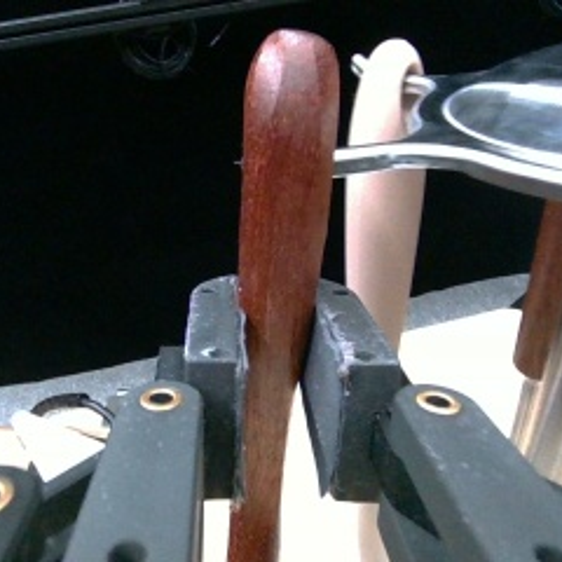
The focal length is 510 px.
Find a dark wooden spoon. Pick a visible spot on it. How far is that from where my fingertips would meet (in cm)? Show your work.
Where the fingertips would meet: pixel (259, 310), depth ≈ 11.2 cm
Dark wooden spoon: pixel (284, 200), depth ≈ 7.9 cm
Forward = object depth - fingertip depth = 7.9 - 11.2 = -3.3 cm
Right of the fingertips ≈ 0.1 cm
Down from the fingertips ≈ -1.9 cm
Straight-line distance = sqrt(forward^2 + right^2 + down^2) = sqrt((-3.3)^2 + 0.1^2 + (-1.9)^2) = 3.8 cm
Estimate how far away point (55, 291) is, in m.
1.24
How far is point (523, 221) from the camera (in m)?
1.33
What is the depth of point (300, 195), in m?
0.08
